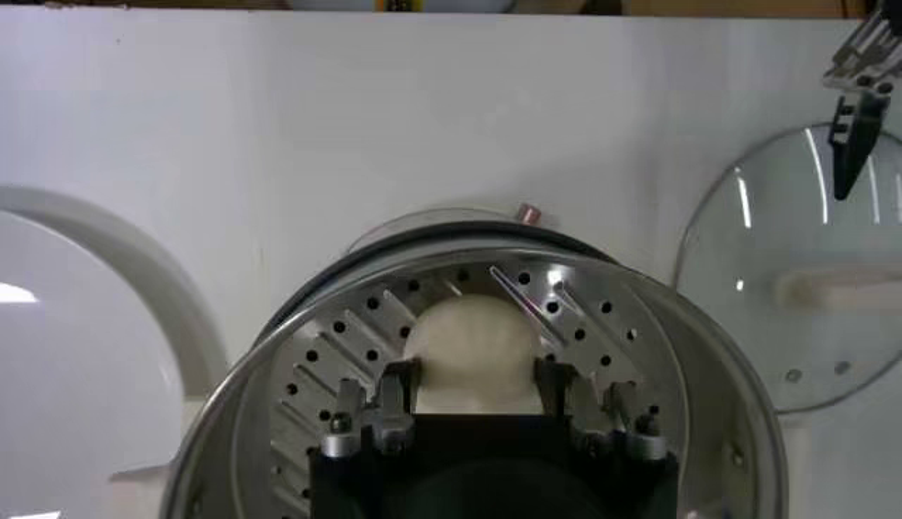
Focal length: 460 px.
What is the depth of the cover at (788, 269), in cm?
45.5
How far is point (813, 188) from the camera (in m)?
0.423
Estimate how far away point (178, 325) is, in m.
0.382
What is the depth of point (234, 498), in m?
0.235
